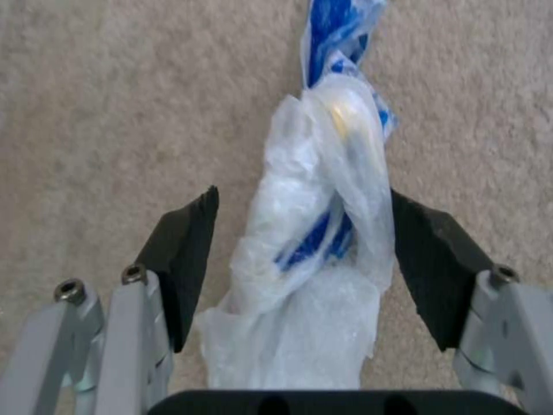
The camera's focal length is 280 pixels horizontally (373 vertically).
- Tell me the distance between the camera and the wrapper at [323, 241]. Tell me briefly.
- Roughly 11.8 centimeters from the viewpoint.
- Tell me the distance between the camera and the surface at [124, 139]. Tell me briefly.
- Roughly 17.0 centimeters from the viewpoint.
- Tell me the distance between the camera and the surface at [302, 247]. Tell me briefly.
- Roughly 11.8 centimeters from the viewpoint.
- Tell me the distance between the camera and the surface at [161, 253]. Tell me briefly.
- Roughly 8.6 centimeters from the viewpoint.
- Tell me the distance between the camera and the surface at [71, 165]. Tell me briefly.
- Roughly 17.1 centimeters from the viewpoint.
